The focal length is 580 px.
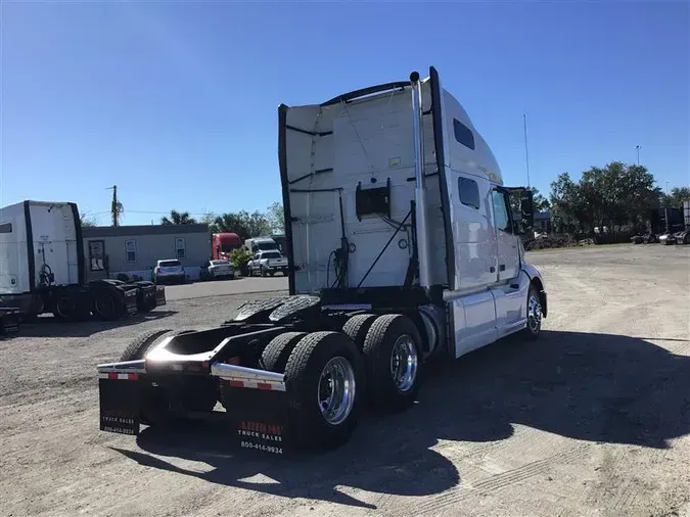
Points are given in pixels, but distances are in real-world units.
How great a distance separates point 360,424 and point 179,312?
1428 centimetres

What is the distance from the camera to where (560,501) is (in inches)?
152

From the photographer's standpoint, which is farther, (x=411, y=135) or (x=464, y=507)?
(x=411, y=135)

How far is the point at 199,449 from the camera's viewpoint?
5.23 metres

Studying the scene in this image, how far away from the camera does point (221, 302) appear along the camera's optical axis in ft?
71.5

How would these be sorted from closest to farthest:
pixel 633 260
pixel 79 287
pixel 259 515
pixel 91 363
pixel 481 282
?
pixel 259 515
pixel 481 282
pixel 91 363
pixel 79 287
pixel 633 260

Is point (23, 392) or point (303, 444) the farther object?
point (23, 392)

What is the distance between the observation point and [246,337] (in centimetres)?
539

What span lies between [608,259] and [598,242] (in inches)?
1408

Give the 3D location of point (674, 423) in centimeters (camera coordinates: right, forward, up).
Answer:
(307, 539, -154)

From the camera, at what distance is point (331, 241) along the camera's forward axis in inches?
331

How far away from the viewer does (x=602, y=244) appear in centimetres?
6606

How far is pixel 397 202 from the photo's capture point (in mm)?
7734

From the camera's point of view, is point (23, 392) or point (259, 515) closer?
point (259, 515)

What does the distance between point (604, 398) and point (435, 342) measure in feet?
6.35

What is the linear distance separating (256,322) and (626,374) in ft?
15.7

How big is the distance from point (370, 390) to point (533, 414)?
167 cm

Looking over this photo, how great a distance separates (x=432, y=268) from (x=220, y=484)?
4148 millimetres

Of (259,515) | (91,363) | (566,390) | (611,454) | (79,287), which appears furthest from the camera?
(79,287)

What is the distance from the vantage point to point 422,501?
12.9ft

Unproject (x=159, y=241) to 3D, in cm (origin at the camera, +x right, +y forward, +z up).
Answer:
(-1454, 4544, 133)

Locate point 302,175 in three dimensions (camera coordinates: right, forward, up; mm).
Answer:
(-633, 8523, 1228)

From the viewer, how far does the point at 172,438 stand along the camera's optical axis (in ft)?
18.3
